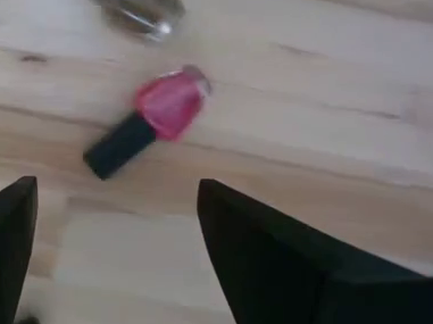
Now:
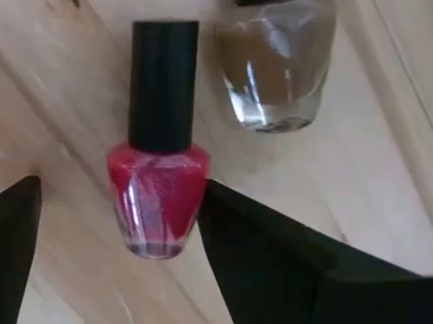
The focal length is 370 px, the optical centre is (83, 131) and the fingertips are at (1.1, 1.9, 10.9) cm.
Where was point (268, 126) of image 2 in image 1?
[172, 31]
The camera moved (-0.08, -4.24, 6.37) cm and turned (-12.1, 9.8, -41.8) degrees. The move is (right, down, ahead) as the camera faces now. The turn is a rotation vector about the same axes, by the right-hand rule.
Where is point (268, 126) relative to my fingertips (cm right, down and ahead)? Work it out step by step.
Same point in image 1: (172, 31)
Lens distortion: small
Corrected for the turn = (172, 31) rotated by (12.1, -9.8, 41.8) degrees = (187, 21)
Disparity in y = 21 − 126 = -105 px
Pixels from centre = 21 − 131 = -110 px
Depth = (focal length × move down − pixels from centre × move ahead) ÷ disparity = (370 × (-4.24) − (-110) × 6.37) ÷ (-105) = (-1568.8 − (-700.7)) ÷ (-105) = -868.1 ÷ (-105) = 8.3 cm
Right of the camera = (x − centre x) × depth ÷ focal length = (268 − 83) × 8.3 ÷ 370 = 4.2 cm
Down from the camera = (y − centre y) × depth ÷ focal length = (126 − 131) × 8.3 ÷ 370 = -0.1 cm
Offset = (right, down, depth) − fingertips = (4.2, -0.1, 8.3) − (1.1, 1.9, 10.9) = (3.1, -2.0, -2.6) cm
Between the fingers? no
